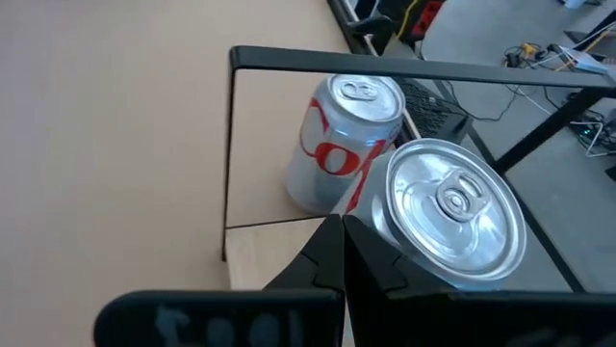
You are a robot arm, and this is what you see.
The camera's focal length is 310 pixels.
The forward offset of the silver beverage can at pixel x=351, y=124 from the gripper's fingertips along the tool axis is 10 centimetres.
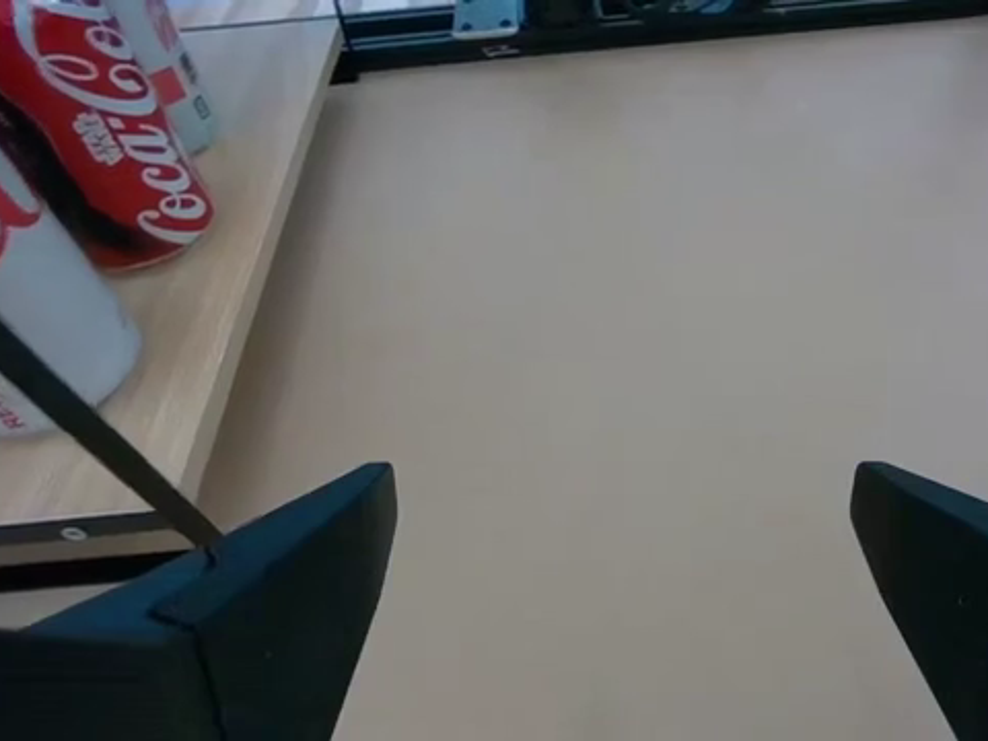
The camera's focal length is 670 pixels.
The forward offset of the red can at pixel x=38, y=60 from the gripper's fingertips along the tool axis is 15 centimetres.
